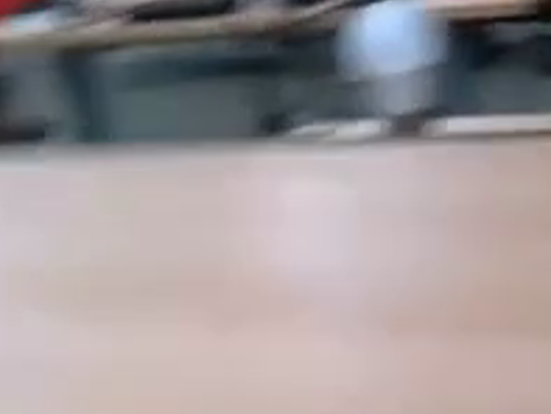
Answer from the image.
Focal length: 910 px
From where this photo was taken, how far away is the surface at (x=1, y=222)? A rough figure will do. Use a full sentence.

The z-distance from the camera to the surface at (x=1, y=222) is 35 centimetres.

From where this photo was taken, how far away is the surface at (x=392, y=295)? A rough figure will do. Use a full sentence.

The z-distance from the camera to the surface at (x=392, y=295) is 22 centimetres.

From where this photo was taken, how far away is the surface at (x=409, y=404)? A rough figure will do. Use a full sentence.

The z-distance from the camera to the surface at (x=409, y=404) is 18 centimetres.

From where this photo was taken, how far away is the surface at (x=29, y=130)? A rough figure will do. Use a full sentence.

The z-distance from the camera to the surface at (x=29, y=130) is 339 centimetres.

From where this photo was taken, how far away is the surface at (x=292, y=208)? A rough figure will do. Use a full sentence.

The z-distance from the camera to the surface at (x=292, y=208) is 30 centimetres.

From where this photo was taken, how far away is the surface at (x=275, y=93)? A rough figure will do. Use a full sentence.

The z-distance from the camera to the surface at (x=275, y=93) is 309 centimetres.

